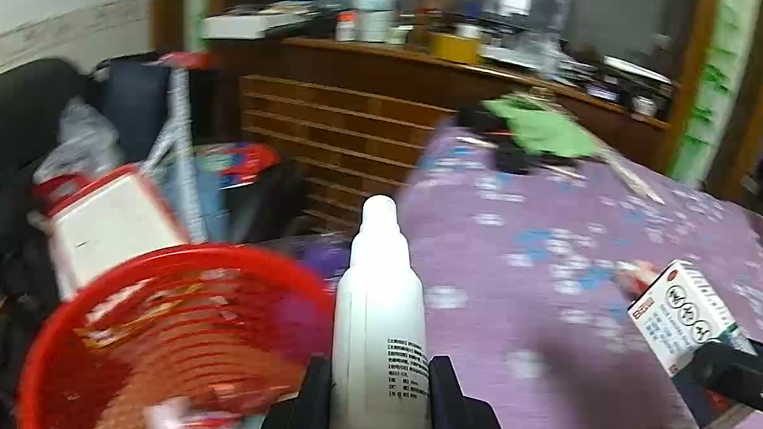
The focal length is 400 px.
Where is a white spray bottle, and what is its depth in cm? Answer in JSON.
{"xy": [381, 376], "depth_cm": 10.5}
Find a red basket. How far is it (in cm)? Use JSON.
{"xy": [224, 327], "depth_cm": 27.2}
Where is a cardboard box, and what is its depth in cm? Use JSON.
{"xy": [681, 312], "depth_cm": 13.2}
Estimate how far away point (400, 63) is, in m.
0.787
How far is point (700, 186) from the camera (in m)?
0.878
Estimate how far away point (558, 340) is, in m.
0.283
